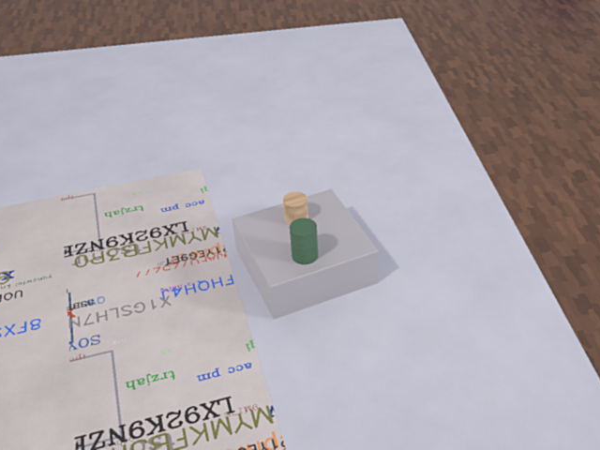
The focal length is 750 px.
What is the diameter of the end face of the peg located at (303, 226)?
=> 0.02m
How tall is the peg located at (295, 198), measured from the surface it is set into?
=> 0.02m
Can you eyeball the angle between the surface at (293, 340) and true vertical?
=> 90°
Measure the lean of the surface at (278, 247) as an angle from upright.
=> 90°
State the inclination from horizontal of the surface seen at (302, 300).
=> 90°
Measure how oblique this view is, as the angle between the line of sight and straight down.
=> 50°
